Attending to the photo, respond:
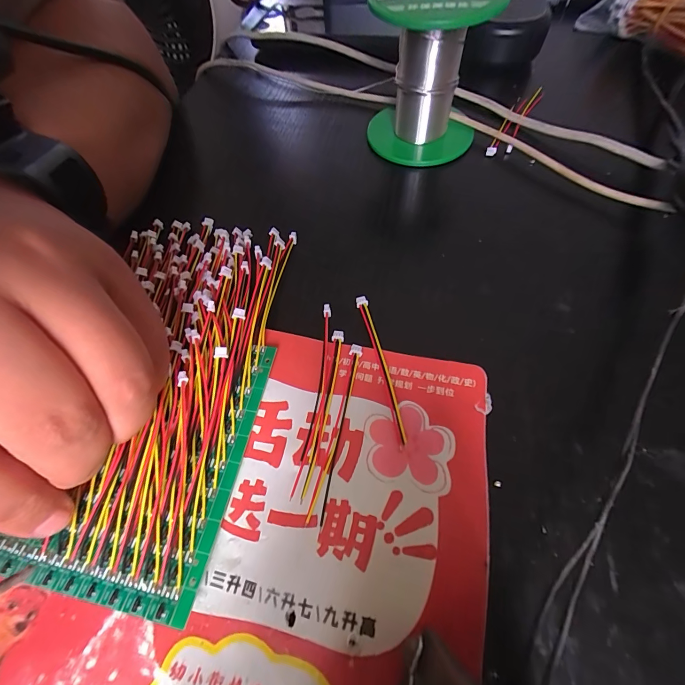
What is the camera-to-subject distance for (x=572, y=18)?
274mm

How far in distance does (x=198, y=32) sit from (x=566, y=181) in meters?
0.462

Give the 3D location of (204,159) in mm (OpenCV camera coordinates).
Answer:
(-133, -176, 325)

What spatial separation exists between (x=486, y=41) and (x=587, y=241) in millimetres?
157

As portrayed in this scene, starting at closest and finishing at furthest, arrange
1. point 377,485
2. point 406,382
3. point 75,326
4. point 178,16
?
point 75,326 → point 377,485 → point 406,382 → point 178,16

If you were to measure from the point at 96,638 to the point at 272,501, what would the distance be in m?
0.065

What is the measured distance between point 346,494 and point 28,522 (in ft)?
0.328

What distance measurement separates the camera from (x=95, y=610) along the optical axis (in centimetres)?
11.2

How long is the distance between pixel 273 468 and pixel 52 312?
0.087 metres

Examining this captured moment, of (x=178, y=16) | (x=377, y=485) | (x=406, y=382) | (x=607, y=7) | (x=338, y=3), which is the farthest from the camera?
(x=178, y=16)

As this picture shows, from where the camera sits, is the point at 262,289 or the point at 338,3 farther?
the point at 338,3

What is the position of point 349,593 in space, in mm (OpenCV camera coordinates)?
(2, 80, 107)

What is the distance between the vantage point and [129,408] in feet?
0.343

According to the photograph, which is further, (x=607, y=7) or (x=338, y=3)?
(x=338, y=3)

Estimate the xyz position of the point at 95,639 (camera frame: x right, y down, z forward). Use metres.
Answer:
(-0.078, 0.094, 0.107)

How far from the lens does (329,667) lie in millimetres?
101

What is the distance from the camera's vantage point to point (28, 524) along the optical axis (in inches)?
4.11

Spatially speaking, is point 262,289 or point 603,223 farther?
point 603,223

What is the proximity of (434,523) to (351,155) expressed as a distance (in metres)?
0.229

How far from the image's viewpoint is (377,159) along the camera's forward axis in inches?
8.76

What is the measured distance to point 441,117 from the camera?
21.0 cm

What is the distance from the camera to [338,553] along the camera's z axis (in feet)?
0.370

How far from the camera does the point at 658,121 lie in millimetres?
220
